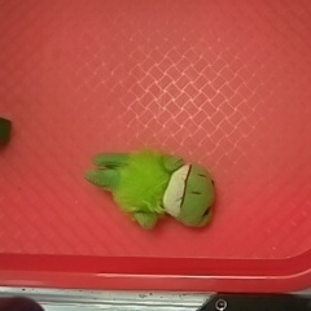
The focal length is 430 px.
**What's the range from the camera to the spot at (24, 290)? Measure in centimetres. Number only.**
28.9

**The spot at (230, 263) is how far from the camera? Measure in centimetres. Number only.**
27.2

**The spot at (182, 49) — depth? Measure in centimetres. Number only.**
29.3

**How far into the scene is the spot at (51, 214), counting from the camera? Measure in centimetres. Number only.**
29.5

